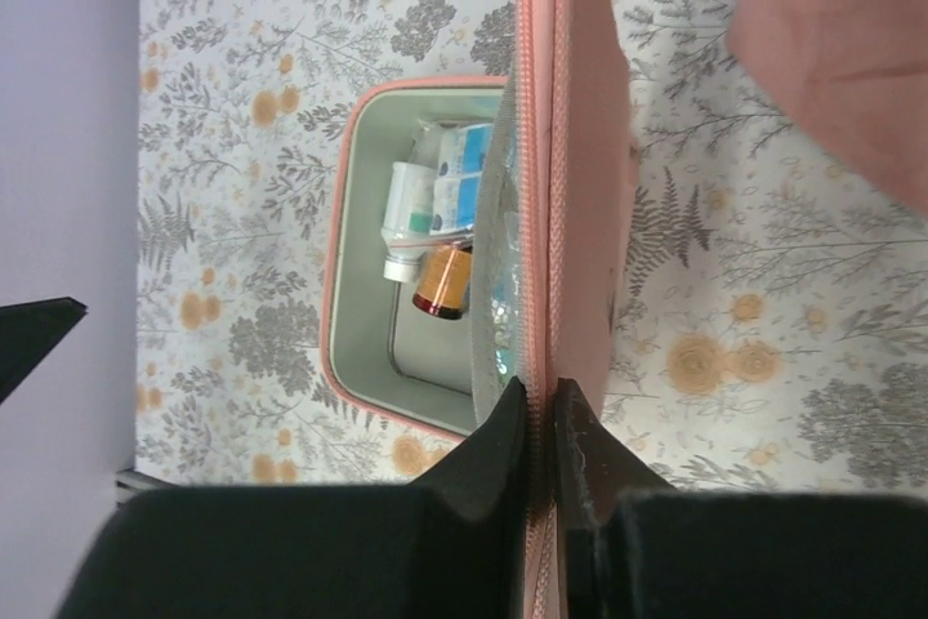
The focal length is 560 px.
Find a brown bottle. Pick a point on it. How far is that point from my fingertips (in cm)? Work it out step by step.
Where the fingertips would meet: at (544, 384), depth ≈ 14.9 cm
Brown bottle: at (445, 277), depth ≈ 44.8 cm
Forward = object depth - fingertip depth = 44.8 - 14.9 = 29.9 cm
Right of the fingertips ≈ -8.2 cm
Down from the fingertips ≈ -4.9 cm
Total distance = √(forward² + right² + down²) = √(29.9² + (-8.2)² + (-4.9)²) = 31.4 cm
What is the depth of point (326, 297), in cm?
46.5
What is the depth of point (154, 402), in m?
0.72
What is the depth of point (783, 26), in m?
0.36
